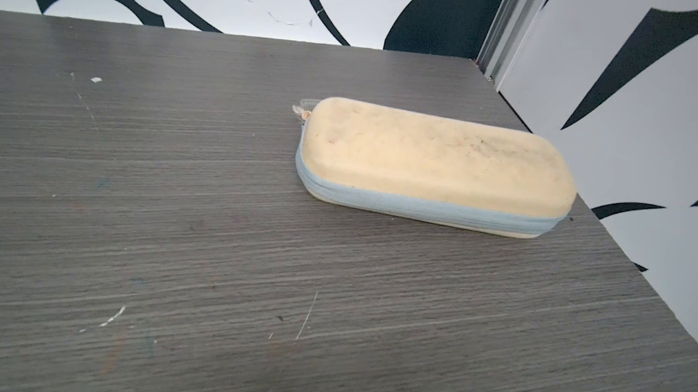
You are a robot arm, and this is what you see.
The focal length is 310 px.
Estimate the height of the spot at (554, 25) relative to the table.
Approx. 2.2 inches
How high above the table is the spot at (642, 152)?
Approx. 0.9 inches
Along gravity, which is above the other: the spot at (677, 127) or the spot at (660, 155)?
The spot at (677, 127)
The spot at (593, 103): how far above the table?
Approx. 1.0 inches
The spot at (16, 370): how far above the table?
Approx. 0.0 inches
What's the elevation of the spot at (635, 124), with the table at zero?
Approx. 1.4 inches
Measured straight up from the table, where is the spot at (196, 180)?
Approx. 0.0 inches
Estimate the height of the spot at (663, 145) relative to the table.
Approx. 1.4 inches
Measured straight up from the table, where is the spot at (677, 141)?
Approx. 1.7 inches
